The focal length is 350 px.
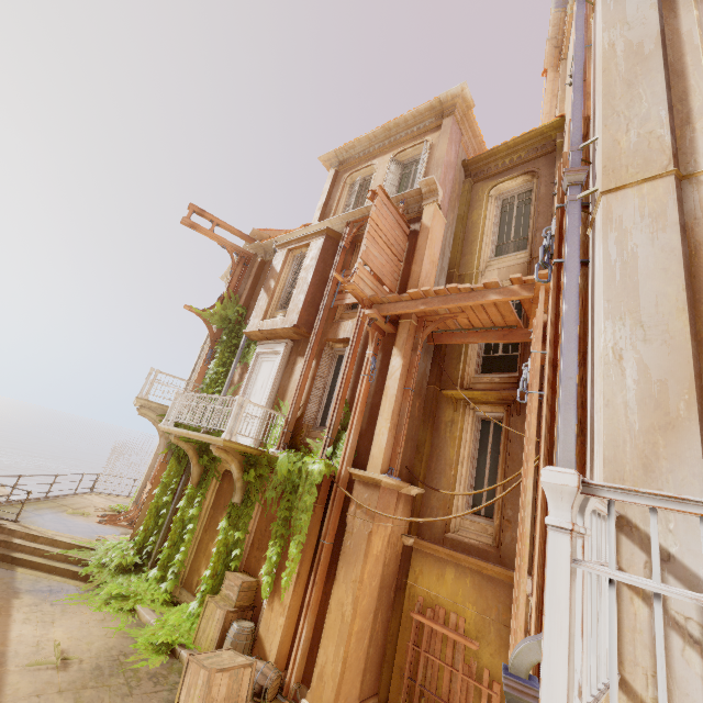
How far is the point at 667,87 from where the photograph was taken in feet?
11.0

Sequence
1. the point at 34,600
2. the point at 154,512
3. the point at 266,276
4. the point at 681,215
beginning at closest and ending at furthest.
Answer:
the point at 681,215 → the point at 34,600 → the point at 154,512 → the point at 266,276

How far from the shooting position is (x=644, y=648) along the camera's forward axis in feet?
6.55

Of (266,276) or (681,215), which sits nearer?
(681,215)

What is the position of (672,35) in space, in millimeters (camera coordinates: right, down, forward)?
(3330, -3273, 3643)

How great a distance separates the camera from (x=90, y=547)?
10914mm

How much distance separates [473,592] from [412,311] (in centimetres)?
607

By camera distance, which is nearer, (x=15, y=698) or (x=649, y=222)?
(x=649, y=222)

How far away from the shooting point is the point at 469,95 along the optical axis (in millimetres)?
11430

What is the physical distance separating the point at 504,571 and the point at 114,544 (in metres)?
11.5

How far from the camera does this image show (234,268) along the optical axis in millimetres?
15125

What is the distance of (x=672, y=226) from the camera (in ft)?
9.20

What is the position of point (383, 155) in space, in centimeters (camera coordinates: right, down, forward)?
(123, -746, 1337)

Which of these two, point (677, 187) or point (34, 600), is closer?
point (677, 187)

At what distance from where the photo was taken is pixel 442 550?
772cm

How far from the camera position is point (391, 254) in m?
10.0

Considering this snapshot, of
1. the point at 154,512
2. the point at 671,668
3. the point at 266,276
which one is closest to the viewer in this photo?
the point at 671,668

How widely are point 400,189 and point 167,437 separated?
486 inches

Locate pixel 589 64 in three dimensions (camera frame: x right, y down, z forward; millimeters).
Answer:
(3230, -3901, 4773)

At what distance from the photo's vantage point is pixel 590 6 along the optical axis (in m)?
5.24

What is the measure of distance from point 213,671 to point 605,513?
6.57 metres

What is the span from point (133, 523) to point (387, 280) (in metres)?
14.1

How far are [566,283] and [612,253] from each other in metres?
0.43
